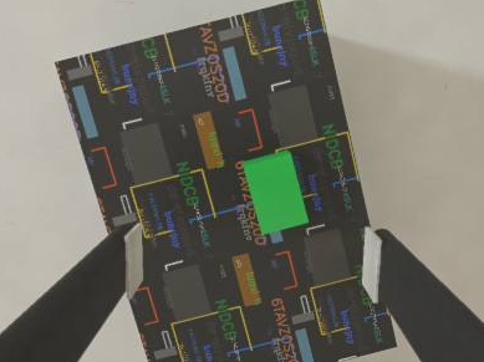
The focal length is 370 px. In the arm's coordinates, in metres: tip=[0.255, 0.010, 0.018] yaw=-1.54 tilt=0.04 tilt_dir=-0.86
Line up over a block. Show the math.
Block: at (275, 192)
Spot straight below the gripper: (250, 221)
Gap right in the picture ≈ 0.011 m
Gap up in the picture ≈ 0.017 m
Picture right, in the arm's axes = (cos(yaw), sin(yaw)) = (cos(-1.54), sin(-1.54)) = (0.031, -1.000)
Picture up, in the arm's axes = (-sin(yaw), cos(yaw)) = (1.000, 0.031)
Move = gap right * picture right + gap up * picture up = 0.011 * (0.031, -1.000) + 0.017 * (1.000, 0.031) = (0.017, -0.010) m
New position = tip + move = (0.255, 0.010) + (0.017, -0.010) = (0.272, 0.000) m
Length of the move = sqrt(0.017^2 + (-0.010)^2) = 0.01972 m
Lined up already (within 0.02 m)? 0.01972 < 0.02, so yes
